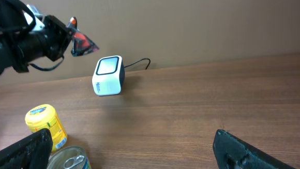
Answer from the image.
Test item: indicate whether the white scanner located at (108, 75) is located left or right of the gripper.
left
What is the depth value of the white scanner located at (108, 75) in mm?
515 mm
